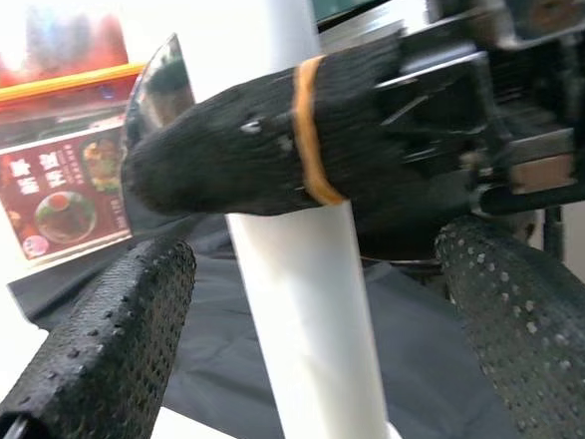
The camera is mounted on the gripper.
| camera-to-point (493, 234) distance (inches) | 3.3 |
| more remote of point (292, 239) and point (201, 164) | point (292, 239) |
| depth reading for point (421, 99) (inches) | 3.2 |
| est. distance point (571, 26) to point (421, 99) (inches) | 1.1 |
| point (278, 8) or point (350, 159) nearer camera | point (350, 159) |
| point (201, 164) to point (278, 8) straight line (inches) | 1.9 |
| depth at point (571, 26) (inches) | 2.8 |
